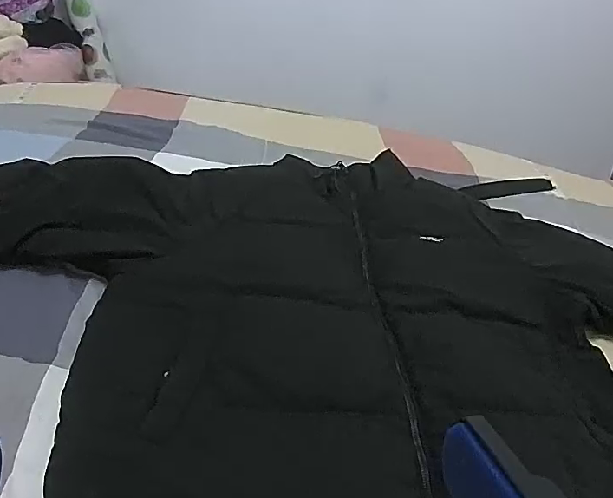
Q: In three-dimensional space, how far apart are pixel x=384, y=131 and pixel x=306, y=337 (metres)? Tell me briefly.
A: Measured in 3D, the distance from pixel x=384, y=131 to pixel x=306, y=337 is 0.85 meters.
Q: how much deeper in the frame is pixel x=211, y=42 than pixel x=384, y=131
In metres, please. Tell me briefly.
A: With pixel x=384, y=131 set to zero depth, pixel x=211, y=42 sits at 0.82 meters.
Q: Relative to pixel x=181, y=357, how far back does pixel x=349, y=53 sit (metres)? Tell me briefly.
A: The extra depth of pixel x=349, y=53 over pixel x=181, y=357 is 1.60 meters.
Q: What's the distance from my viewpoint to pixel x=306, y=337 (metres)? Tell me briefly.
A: Looking through the camera, pixel x=306, y=337 is about 0.50 meters away.
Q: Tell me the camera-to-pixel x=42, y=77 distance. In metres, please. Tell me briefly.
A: Pixel x=42, y=77 lies at roughly 1.76 meters from the camera.
